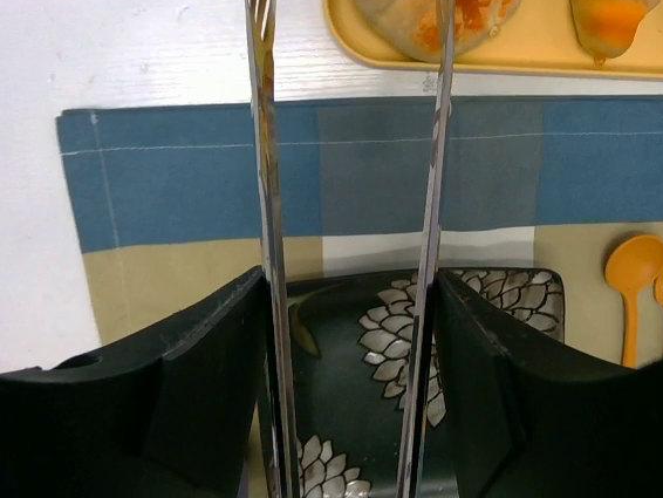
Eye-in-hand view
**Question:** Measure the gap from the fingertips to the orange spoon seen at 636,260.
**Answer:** 23.3 cm

